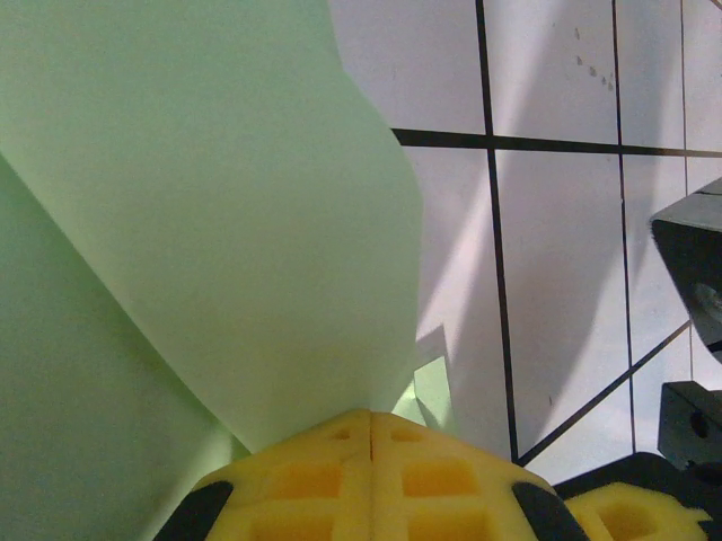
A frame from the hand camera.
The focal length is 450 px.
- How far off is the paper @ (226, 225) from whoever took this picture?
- Approximately 3 inches.
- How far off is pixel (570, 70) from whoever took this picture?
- Approximately 6 inches.
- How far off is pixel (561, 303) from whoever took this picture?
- Approximately 6 inches.
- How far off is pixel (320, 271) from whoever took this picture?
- Approximately 3 inches.
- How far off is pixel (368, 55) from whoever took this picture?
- Approximately 4 inches.
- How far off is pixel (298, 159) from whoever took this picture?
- Approximately 3 inches.
